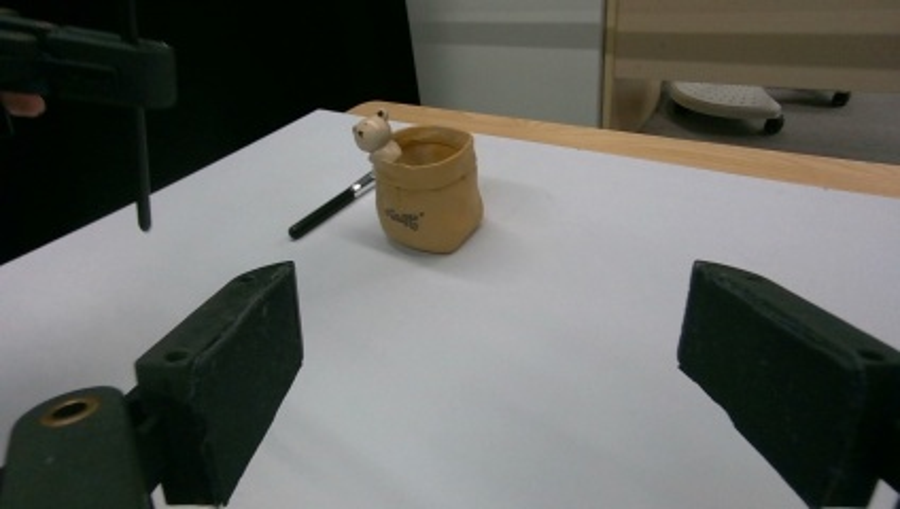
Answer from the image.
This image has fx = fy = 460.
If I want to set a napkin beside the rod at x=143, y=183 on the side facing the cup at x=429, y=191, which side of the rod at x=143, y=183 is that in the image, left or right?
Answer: Right.
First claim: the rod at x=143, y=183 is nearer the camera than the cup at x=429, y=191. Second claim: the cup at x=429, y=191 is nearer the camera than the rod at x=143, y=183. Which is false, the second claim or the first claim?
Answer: The second claim.
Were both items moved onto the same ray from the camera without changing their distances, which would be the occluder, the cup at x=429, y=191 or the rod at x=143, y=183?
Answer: The rod.
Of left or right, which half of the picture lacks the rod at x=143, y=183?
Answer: Right.
